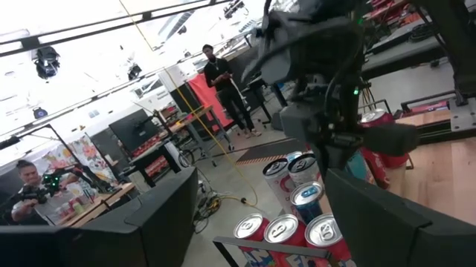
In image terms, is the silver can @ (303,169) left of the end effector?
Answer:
no
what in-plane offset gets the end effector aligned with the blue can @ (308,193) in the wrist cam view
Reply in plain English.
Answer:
Just 92 mm to the right and 151 mm down.
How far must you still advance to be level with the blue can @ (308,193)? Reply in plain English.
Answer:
About 216 mm.
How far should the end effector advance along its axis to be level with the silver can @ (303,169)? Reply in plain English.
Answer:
257 mm ahead.
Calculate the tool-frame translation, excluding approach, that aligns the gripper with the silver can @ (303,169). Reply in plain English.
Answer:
To center the silver can @ (303,169) on the tool axis, the gripper moves 92 mm to the right and 132 mm down.
